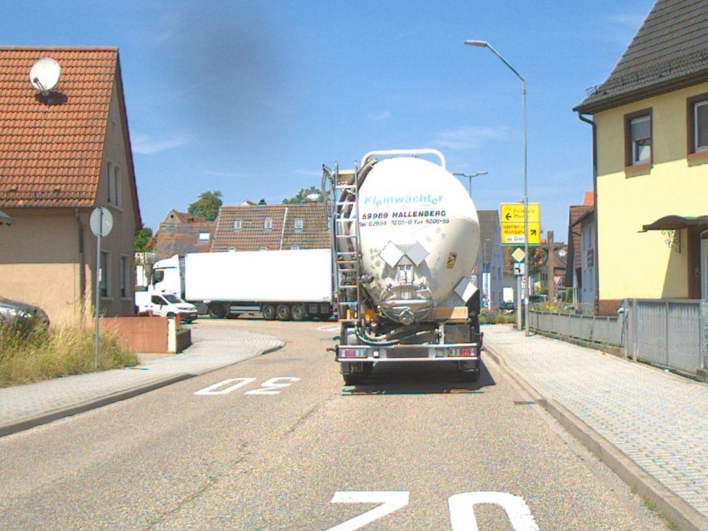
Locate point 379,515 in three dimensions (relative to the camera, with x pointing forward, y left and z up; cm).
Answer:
(808, -19, -172)

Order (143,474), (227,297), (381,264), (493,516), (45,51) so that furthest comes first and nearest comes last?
(227,297), (45,51), (381,264), (143,474), (493,516)

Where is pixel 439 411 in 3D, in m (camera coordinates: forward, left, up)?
(15.44, -1.18, -1.93)

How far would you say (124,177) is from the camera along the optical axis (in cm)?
3869

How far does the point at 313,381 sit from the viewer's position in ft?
71.6

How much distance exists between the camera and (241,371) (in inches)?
1009

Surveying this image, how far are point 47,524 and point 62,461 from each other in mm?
3280

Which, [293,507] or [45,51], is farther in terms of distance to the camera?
[45,51]

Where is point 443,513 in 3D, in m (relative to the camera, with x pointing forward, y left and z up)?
(7.99, -0.64, -1.70)

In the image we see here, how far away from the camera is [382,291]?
712 inches

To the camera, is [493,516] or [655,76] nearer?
[493,516]

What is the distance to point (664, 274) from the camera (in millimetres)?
30867

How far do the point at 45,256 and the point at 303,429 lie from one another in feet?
67.9

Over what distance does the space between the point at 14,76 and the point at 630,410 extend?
89.3ft

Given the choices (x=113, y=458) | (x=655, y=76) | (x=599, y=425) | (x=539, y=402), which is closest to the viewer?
(x=113, y=458)

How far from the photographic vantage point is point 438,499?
867 centimetres

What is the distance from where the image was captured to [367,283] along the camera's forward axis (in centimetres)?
1802

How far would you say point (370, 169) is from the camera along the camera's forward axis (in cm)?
1827

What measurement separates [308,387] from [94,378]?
456 cm

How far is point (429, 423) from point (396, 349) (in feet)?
12.3

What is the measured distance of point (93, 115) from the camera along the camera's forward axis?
114 feet

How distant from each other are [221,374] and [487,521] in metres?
17.5

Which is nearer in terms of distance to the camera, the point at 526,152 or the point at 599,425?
the point at 599,425
